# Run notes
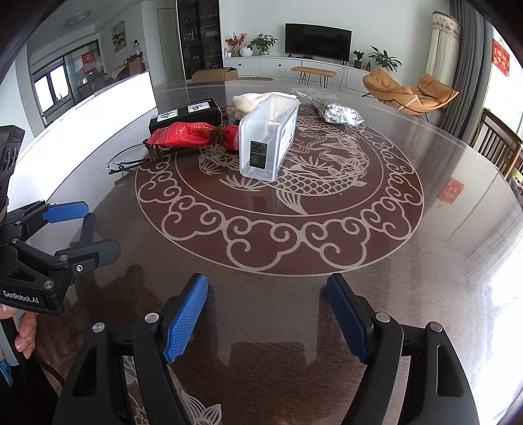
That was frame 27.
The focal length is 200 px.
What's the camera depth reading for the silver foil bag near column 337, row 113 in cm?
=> 24.9 cm
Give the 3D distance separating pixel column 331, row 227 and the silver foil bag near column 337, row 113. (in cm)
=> 19.9 cm
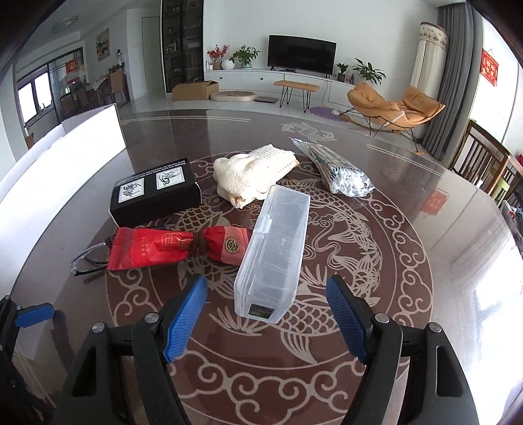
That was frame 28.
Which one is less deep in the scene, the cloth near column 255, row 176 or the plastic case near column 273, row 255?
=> the plastic case
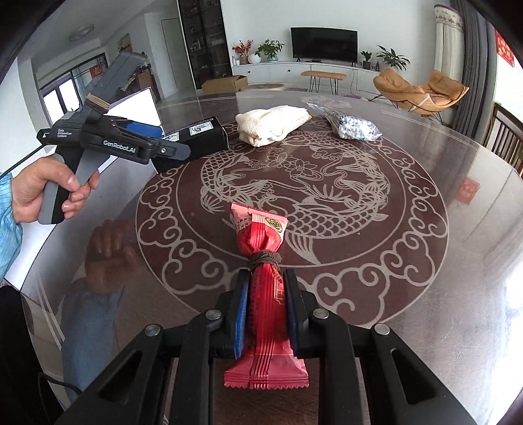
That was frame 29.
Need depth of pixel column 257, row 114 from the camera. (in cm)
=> 22.7 cm
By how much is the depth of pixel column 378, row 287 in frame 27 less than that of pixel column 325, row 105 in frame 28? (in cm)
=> 209.2 cm
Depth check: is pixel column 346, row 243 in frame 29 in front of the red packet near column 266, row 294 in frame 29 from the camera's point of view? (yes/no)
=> no
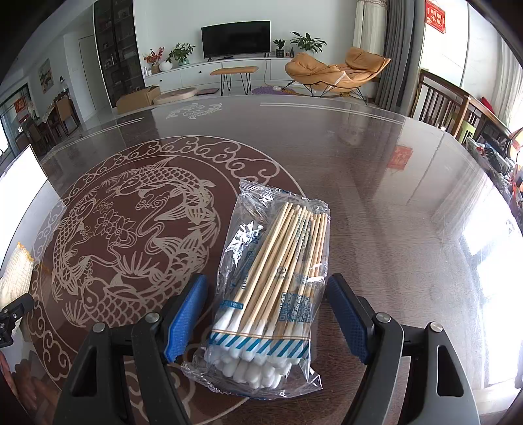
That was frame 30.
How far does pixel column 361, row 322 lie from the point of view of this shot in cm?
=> 6.9 cm
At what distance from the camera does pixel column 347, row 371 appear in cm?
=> 8.7 cm
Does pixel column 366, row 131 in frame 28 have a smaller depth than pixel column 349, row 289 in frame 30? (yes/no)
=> no
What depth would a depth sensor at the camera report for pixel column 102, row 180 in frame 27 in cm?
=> 20.4 cm
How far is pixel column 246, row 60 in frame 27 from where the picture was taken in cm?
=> 216.2 cm
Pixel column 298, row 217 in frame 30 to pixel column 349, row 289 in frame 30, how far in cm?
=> 5.5 cm
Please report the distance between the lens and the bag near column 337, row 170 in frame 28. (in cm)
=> 22.4 cm
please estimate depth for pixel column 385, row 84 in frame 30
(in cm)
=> 160.4 cm
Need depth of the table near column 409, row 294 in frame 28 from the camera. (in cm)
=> 15.4 cm
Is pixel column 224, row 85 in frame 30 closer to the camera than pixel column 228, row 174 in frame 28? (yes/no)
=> no
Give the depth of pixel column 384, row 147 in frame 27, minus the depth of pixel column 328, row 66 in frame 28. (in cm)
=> -168.3 cm
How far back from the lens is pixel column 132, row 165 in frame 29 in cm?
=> 27.6 cm
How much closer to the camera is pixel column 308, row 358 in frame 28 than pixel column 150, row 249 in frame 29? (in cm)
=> 3.9 cm
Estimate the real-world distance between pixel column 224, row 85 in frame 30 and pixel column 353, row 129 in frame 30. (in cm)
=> 242.9 cm
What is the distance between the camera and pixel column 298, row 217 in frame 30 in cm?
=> 12.5 cm
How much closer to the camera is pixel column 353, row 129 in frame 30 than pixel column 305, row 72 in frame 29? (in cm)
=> 149.3 cm
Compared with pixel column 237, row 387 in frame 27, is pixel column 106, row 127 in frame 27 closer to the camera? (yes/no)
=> no
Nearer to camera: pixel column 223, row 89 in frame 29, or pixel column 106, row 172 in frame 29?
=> pixel column 106, row 172 in frame 29
